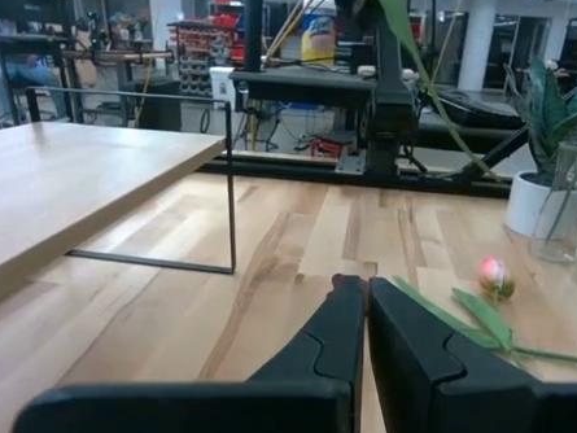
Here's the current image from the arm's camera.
Question: The point at (511, 368) vs the point at (549, 143): is the first one nearer the camera? Reply YES or NO.
Answer: YES

Question: need distance the point at (511, 368) to the point at (187, 376)
Measure in centimetres. Round it. Reply in plain English.
Answer: 31 cm or so.

Question: How much distance separates the camera from the point at (7, 174)? Measure in centimetres. Round it. Reply in plain English.
Answer: I'd estimate 29 cm.

Question: nearer the camera? the point at (187, 376) or the point at (106, 415)
Reply in plain English.
Answer: I'd say the point at (106, 415).

Question: Give me the depth of the point at (340, 358). Measure in centimetres. Round it. Reply in plain English.
Answer: Approximately 6 cm.

Question: For this image, determine the depth of the point at (202, 280). Measure in centimetres. Round it. Reply in plain English.
Answer: It's 46 cm away.

